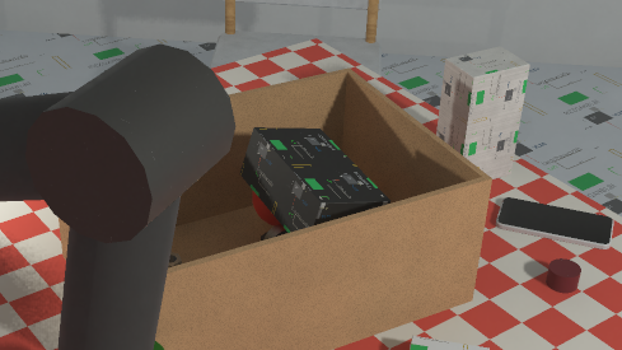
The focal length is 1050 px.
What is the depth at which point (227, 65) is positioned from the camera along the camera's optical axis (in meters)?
1.744

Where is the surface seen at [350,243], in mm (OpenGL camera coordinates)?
(41, -71, -1084)

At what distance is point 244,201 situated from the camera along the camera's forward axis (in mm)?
1375

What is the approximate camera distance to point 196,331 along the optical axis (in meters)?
1.034

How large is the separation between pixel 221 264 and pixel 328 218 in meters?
0.152

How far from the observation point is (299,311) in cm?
109.5

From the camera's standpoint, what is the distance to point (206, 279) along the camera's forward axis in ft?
3.305

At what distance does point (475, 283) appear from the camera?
122.2 centimetres

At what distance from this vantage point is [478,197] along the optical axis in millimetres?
1151

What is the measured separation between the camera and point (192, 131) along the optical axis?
0.635 meters

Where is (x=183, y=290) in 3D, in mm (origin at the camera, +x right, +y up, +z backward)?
(-122, -111, -1000)

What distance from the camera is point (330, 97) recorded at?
136.3 cm

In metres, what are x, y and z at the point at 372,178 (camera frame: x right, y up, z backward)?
(0.079, -0.005, -1.364)

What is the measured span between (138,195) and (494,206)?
877mm
